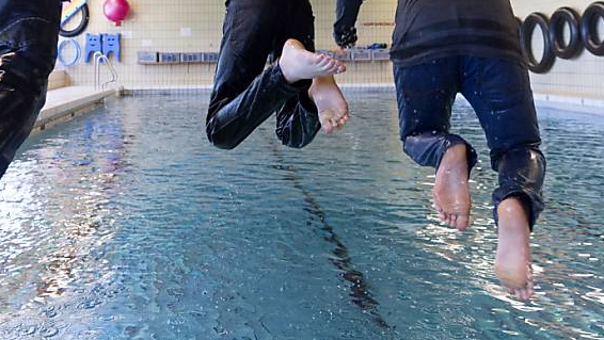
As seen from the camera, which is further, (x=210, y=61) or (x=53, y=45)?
(x=210, y=61)

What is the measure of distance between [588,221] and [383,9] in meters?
14.2

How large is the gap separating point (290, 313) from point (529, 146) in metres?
0.96

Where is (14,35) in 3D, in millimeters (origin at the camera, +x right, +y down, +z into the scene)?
(-809, -376, 1524)

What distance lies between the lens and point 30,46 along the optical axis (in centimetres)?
154

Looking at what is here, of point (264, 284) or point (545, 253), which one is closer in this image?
point (264, 284)

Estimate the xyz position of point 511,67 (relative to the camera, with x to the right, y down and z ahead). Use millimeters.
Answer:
(671, -338, 1989)

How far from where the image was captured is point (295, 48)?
2.08m

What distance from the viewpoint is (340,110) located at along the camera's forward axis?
85.2 inches

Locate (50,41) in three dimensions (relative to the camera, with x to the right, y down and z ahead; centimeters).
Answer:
(-74, -38, 161)

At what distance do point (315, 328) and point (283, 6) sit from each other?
1.22m

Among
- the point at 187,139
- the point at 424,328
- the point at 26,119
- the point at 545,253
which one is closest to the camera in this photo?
the point at 26,119

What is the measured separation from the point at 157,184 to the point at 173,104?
749cm

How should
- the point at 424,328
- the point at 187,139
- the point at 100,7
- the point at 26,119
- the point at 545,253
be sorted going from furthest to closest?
the point at 100,7 > the point at 187,139 > the point at 545,253 > the point at 424,328 > the point at 26,119

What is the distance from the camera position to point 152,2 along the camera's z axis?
15.2 m

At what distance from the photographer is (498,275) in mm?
1782

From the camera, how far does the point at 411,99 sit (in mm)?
2114

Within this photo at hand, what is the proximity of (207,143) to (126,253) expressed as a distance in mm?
3479

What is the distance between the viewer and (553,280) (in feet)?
7.96

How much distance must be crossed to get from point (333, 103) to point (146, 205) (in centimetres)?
169

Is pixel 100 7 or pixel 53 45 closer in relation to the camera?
pixel 53 45

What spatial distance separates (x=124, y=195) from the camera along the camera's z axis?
3.64 m

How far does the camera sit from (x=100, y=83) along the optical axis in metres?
15.1
